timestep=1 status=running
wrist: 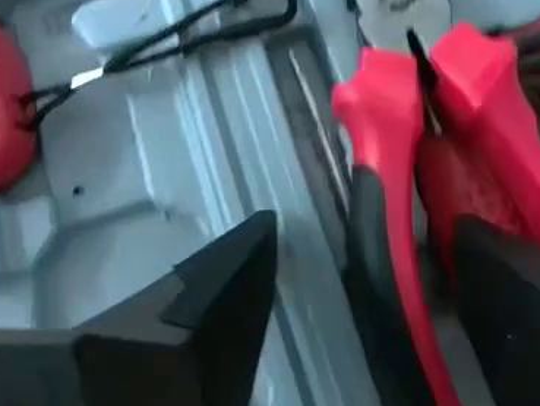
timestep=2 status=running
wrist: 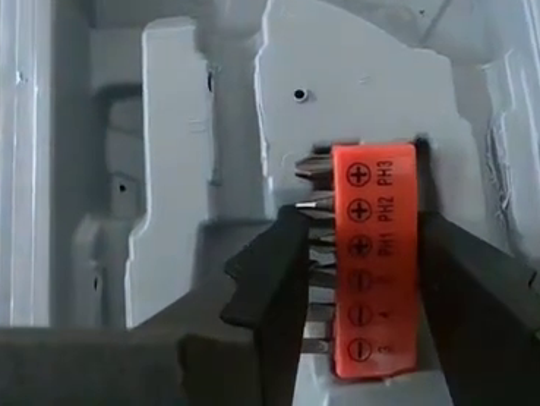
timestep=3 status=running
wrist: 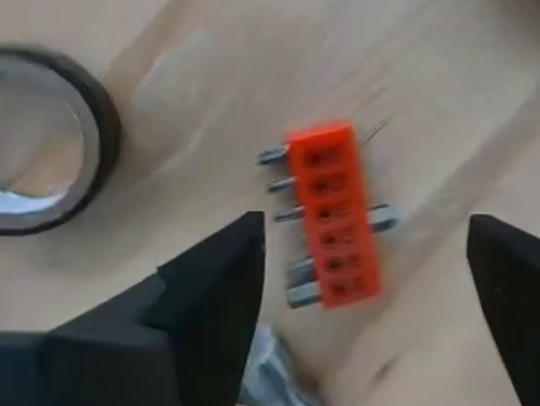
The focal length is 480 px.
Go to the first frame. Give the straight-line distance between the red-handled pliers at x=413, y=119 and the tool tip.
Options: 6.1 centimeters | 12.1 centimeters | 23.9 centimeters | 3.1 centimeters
3.1 centimeters
